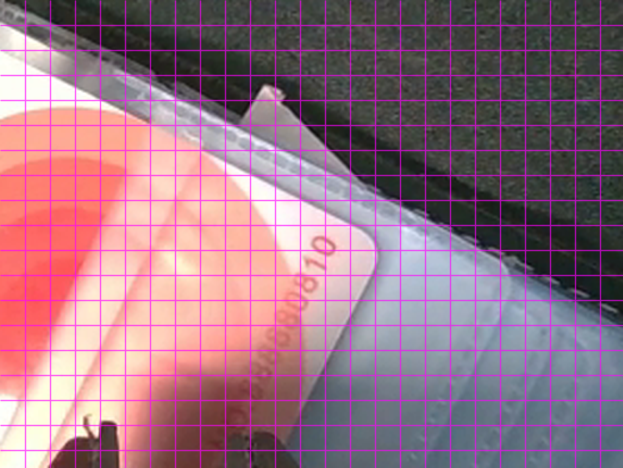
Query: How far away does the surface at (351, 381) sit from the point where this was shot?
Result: Approximately 3.7 inches.
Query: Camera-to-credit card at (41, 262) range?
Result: Roughly 3.9 inches.
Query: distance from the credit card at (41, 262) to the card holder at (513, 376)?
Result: Estimated: 2.0 inches.
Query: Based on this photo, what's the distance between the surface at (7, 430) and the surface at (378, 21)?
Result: 2.6 inches
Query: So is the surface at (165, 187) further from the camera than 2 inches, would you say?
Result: yes
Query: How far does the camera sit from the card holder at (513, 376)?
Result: It's about 3.5 inches away.
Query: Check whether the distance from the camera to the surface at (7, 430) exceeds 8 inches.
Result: no
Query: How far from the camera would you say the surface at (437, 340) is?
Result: I'd say 3.6 inches.
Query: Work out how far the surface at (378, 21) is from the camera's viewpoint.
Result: Estimated at 4.1 inches.
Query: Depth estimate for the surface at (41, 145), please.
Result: Maybe 3.9 inches.
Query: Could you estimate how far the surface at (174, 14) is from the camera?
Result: Approximately 4.5 inches.
